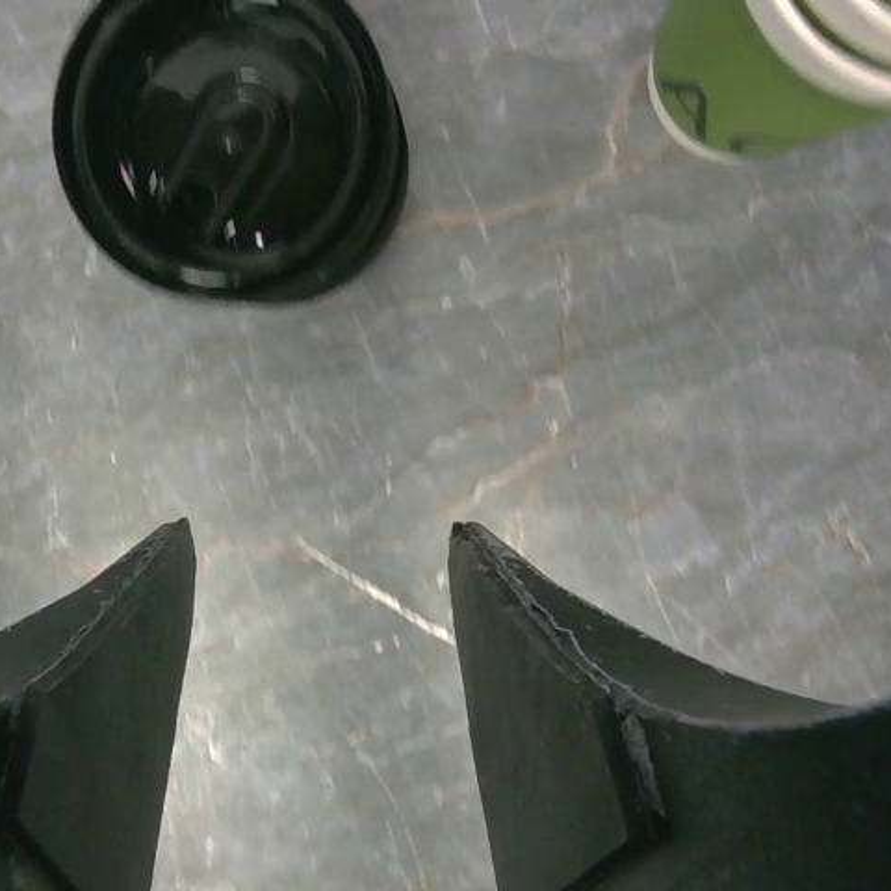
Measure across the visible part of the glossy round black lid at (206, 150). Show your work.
Actual size ≈ 9.5 cm
Edges: (56, 150), (405, 150)
Apparent size = 405 − 56 = 349 px
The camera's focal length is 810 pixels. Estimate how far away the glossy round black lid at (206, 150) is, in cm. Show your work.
Depth = focal length × actual size / apparent size = 810 × 9.5 / 349 = 22.0 cm
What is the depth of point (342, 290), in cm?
29.1
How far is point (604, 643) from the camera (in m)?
0.089
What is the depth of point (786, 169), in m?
0.275
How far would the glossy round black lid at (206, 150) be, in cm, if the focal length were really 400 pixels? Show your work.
Depth = focal length × actual size / apparent size = 400 × 9.5 / 349 = 10.9 cm
